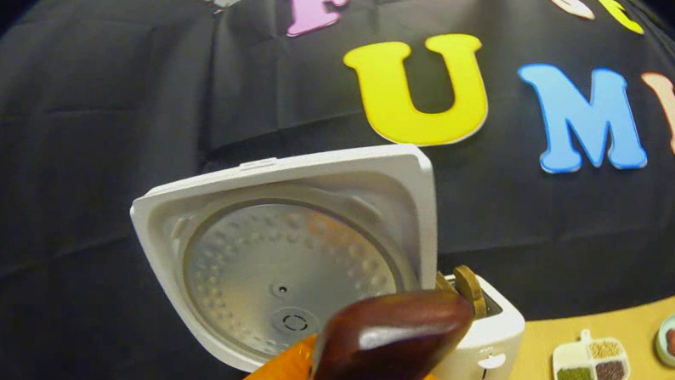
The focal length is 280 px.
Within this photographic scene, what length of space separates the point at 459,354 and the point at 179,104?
2.877 feet

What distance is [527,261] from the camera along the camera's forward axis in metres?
0.492

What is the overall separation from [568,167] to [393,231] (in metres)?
0.560

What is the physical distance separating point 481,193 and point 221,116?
0.703 metres

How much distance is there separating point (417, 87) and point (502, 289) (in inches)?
22.00

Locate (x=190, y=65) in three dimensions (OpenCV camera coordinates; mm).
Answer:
(-427, -437, 650)

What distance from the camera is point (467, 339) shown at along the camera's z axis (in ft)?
0.798

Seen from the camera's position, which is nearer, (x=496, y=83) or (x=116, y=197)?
(x=496, y=83)

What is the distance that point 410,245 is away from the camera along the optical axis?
0.567ft

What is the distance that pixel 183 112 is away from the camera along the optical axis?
660mm

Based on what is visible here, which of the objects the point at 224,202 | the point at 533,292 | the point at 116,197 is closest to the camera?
the point at 224,202

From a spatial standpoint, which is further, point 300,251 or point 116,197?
point 116,197

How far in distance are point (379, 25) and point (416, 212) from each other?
65.7cm

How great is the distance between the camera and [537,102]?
47.0cm

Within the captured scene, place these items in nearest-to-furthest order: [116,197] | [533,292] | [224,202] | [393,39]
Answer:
[224,202] → [533,292] → [393,39] → [116,197]

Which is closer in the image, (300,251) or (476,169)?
(300,251)

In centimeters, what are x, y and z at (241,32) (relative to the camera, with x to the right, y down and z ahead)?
(-29.2, -56.8, 68.2)

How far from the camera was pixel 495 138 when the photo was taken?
0.516 metres

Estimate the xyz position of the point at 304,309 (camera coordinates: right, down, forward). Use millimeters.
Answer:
(-26, 106, 197)

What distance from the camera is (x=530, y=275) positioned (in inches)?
19.14

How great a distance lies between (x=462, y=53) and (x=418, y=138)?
27.0cm

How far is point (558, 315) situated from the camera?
1.443ft

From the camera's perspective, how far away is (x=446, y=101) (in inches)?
21.42
